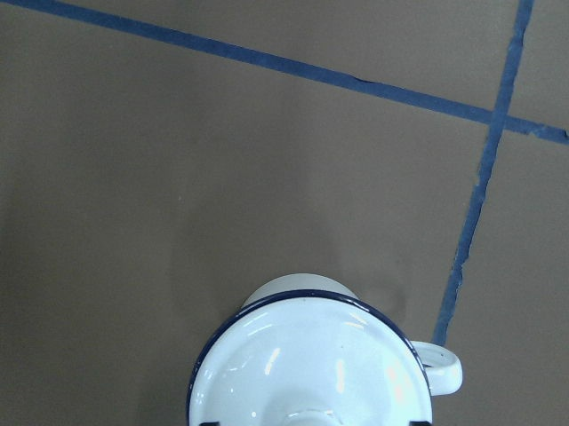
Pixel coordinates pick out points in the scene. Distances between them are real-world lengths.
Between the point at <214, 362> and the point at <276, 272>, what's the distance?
10.6 cm.
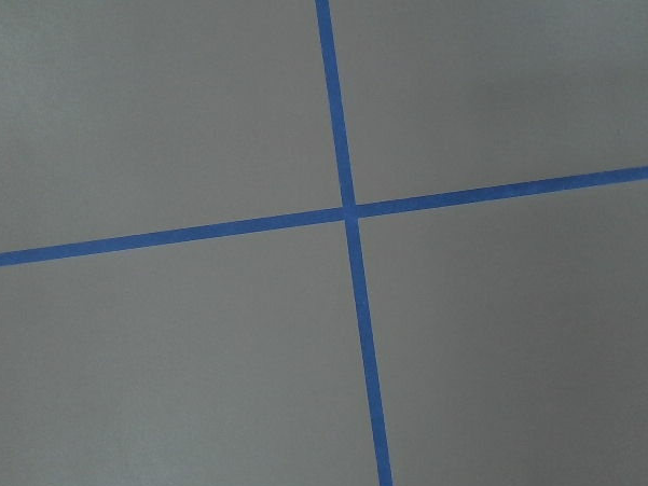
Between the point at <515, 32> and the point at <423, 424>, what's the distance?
29.9 cm.
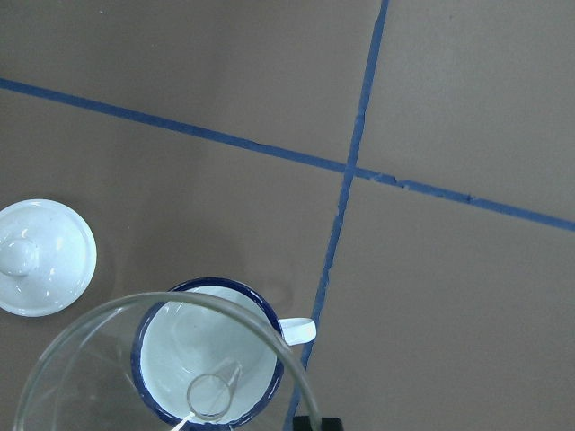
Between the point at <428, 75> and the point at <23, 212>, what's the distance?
42.1 cm.
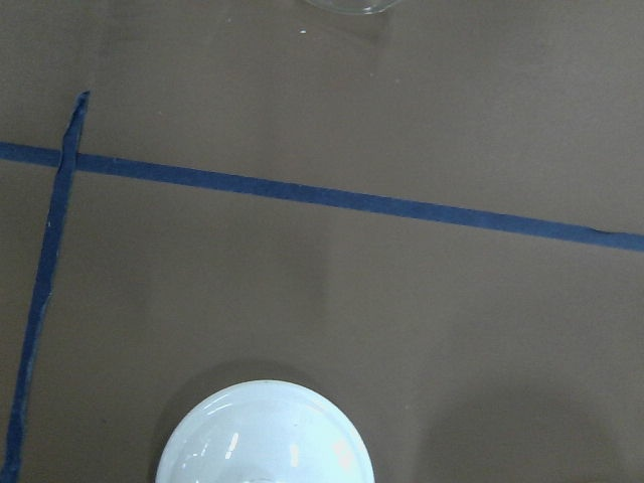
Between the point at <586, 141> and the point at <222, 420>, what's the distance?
25.2 cm.
